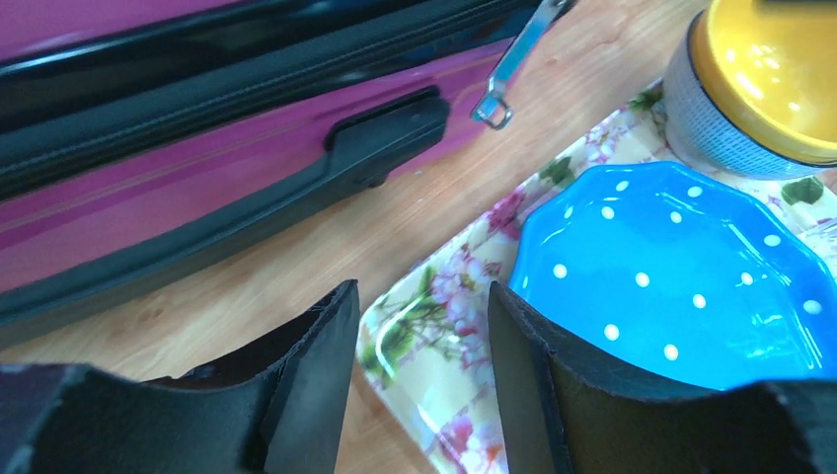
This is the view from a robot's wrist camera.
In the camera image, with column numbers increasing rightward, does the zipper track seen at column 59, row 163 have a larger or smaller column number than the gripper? Smaller
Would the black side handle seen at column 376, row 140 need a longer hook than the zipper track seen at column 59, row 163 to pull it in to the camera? Yes
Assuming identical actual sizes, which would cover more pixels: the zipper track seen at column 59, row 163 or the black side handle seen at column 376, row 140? The zipper track
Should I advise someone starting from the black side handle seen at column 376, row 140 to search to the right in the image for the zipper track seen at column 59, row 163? No
